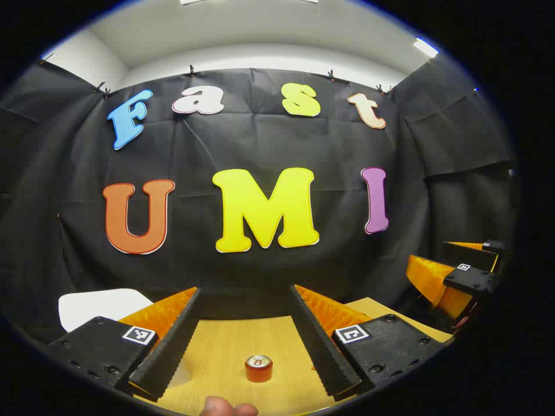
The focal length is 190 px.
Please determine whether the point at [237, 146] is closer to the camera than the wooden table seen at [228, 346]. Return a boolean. false
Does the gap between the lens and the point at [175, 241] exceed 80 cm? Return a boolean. false
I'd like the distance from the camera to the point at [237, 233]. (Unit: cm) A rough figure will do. About 57 cm from the camera.
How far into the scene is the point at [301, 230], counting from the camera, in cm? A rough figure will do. It's roughly 62 cm from the lens.
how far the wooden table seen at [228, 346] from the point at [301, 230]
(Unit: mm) Around 511 mm.
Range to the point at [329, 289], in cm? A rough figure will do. 63 cm or so.
